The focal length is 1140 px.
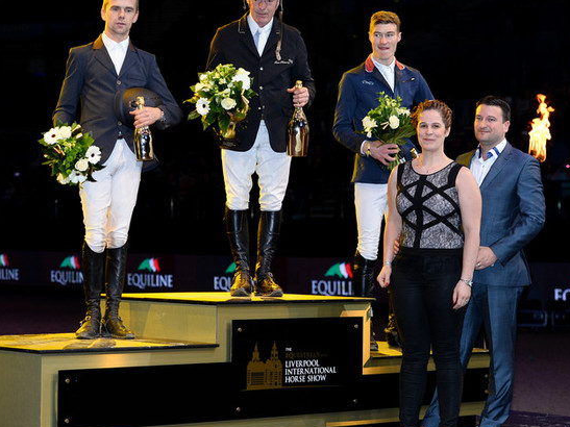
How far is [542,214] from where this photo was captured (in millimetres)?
7299

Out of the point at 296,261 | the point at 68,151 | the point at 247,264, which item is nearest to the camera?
the point at 68,151

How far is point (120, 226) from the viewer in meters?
7.35

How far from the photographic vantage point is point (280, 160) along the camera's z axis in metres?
8.01

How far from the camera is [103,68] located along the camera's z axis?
290 inches

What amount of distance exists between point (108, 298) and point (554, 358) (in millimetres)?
8029

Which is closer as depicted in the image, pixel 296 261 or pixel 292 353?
pixel 292 353

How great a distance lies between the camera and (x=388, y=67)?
327 inches

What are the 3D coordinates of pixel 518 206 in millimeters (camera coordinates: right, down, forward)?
(1515, -44, 7483)

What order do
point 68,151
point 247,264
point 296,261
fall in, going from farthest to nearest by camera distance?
1. point 296,261
2. point 247,264
3. point 68,151

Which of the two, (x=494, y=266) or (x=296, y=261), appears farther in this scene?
(x=296, y=261)

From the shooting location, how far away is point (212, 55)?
8200 mm

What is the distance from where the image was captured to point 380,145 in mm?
7872

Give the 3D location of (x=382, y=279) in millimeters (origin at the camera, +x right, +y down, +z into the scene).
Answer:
(610, 412, 7158)

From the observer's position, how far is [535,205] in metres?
7.30

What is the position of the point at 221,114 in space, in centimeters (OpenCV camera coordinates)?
(-43, -67, 765)

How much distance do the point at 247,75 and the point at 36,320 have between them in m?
10.5

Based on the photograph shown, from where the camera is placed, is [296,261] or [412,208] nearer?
[412,208]

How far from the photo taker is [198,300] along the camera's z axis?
763 cm

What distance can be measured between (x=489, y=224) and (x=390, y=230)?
711 mm

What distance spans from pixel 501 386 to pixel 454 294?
915 millimetres

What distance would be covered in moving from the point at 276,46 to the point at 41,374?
2.96 meters

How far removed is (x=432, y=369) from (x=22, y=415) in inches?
122
